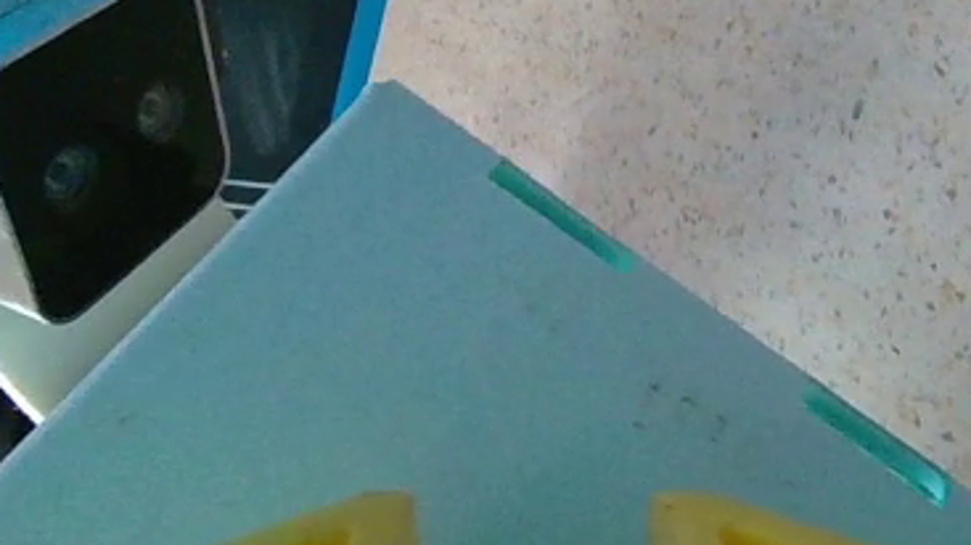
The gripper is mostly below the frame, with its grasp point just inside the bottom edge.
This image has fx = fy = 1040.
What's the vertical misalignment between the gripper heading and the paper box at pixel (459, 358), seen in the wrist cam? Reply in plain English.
Viewed through the wrist-mounted camera, the paper box at pixel (459, 358) is displaced vertically from the gripper's boresight by 5 millimeters up.
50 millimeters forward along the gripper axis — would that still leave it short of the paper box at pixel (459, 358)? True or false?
false
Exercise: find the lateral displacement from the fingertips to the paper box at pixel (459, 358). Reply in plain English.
With respect to the gripper tips, the lateral displacement of the paper box at pixel (459, 358) is 7 millimeters left.
